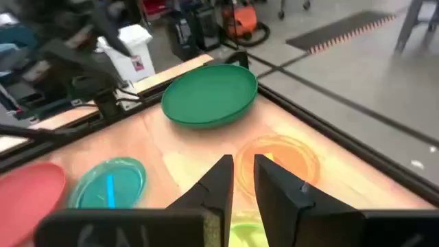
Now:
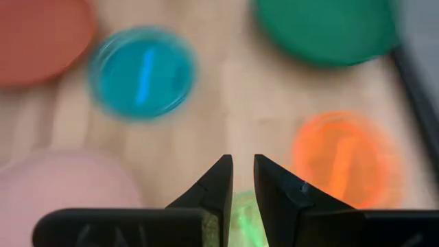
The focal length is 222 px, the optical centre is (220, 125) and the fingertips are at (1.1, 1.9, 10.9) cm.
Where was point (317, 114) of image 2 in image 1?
[238, 150]
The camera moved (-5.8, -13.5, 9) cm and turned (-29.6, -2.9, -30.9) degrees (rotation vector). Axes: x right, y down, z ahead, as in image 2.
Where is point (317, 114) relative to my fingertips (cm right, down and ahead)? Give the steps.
In image 1: (238, 150)
Lens distortion: small
Corrected for the turn = (238, 150) rotated by (29.6, 2.9, 30.9) degrees = (266, 46)
Disparity in y = 46 - 114 = -68 px
Pixels from centre = 46 - 125 = -79 px
Depth = (focal length · move down - pixels from centre · move ahead) / disparity = (222 · (-13.5) - (-79) · 9) / (-68) = (-2997 - (-711)) / (-68) = -2286 / (-68) = 33.6 cm
Right of the camera = (x - centre x) · depth / focal length = (317 - 220) · 33.6 / 222 = 14.7 cm
Down from the camera = (y - centre y) · depth / focal length = (114 - 125) · 33.6 / 222 = -1.7 cm
From the fingertips = (right, down, depth) - fingertips = (14.7, -1.7, 33.6) - (1.1, 1.9, 10.9) = (13.6, -3.6, 22.7) cm
Would closing now pinch that exact spot? no
